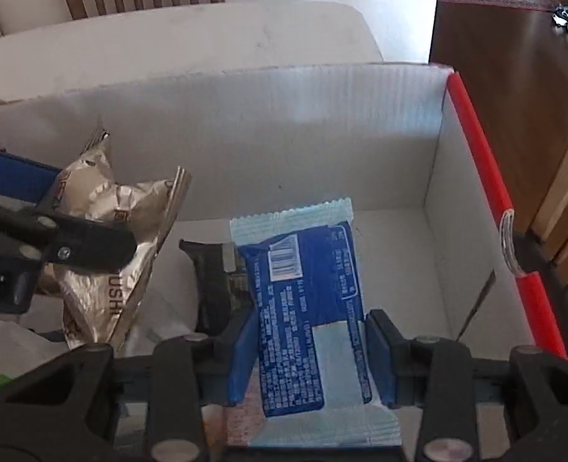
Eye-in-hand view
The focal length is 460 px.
[request] How far into the scene is the spot at (77, 46), counting from the camera in centimetres? Roughly is fine. Write numbers in words.
[reply] Forty-eight centimetres
[request] How far from the camera would you say the blue packet seen at (305, 301) is in centimetres? Roughly is fine. Write numbers in words. If something is missing from the image, reply 'none'.
[reply] Fifteen centimetres
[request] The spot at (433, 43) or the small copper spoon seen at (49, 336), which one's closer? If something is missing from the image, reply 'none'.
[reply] none
[request] Check: the spot at (202, 175) nearer than 50 centimetres to camera?
[reply] Yes
